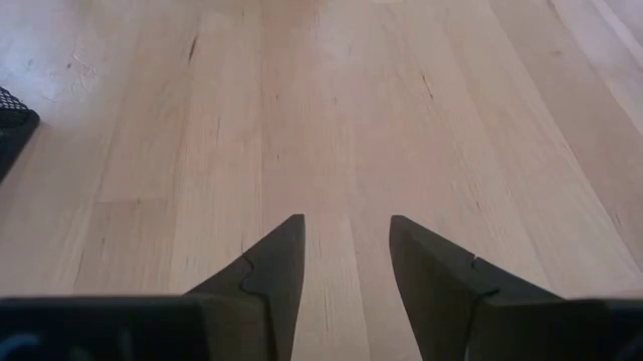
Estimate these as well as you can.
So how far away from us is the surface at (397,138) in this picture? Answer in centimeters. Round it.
20 cm.
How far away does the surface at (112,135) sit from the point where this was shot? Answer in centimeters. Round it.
20 cm.
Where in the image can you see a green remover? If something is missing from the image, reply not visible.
not visible
